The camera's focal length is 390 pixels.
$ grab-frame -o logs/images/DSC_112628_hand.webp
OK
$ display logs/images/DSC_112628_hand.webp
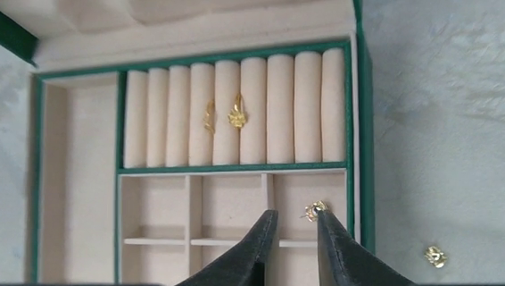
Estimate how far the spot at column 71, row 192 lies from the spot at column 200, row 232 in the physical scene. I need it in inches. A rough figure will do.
My estimate is 4 inches.

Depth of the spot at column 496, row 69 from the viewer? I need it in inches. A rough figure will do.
It's 9 inches away.

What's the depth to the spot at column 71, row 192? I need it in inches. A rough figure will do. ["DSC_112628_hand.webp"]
Depth: 11 inches.

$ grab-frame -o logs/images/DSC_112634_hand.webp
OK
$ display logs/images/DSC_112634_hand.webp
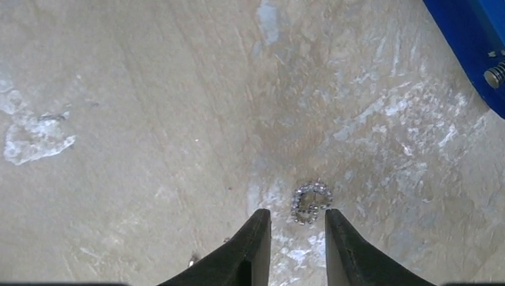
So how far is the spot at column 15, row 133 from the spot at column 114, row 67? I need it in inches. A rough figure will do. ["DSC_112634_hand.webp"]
Somewhere around 2 inches.

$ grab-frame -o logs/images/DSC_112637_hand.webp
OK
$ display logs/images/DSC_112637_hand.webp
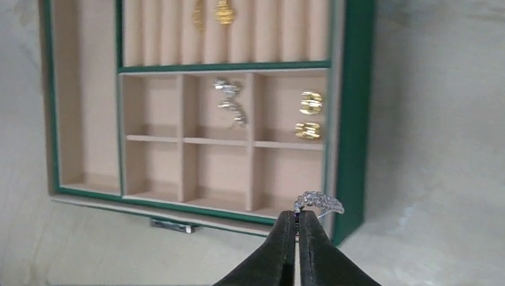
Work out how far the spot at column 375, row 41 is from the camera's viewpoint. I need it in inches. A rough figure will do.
It's 9 inches away.

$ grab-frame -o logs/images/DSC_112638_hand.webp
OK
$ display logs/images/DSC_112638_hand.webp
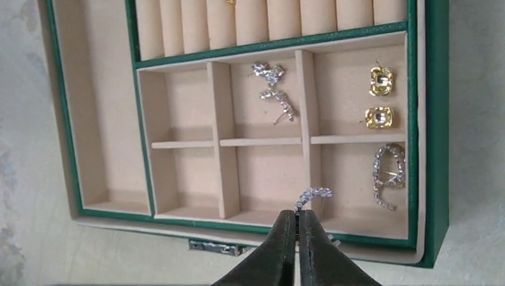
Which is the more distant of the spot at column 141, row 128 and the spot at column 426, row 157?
The spot at column 141, row 128 is the more distant one.

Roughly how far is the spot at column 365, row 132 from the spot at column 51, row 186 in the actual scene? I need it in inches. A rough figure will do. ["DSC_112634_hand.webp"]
About 6 inches.

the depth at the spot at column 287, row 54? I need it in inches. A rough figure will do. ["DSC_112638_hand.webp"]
About 7 inches.

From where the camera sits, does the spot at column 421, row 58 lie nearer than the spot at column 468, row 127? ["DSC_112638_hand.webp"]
Yep.

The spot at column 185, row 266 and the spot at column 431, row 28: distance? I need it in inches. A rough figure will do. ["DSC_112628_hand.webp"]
Straight line: 8 inches.

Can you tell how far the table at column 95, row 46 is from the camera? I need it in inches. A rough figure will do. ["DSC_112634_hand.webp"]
Around 7 inches.

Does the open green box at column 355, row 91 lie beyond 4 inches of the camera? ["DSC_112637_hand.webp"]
Yep.

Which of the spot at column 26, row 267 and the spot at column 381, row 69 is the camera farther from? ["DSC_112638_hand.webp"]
The spot at column 26, row 267, by depth.

